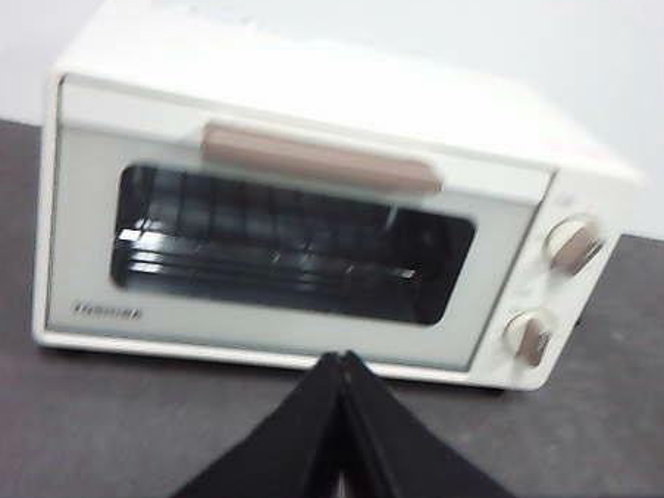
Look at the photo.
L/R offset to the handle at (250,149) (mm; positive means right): -48
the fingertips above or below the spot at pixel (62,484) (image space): above
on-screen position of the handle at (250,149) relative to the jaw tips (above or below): above
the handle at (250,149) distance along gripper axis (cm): 24
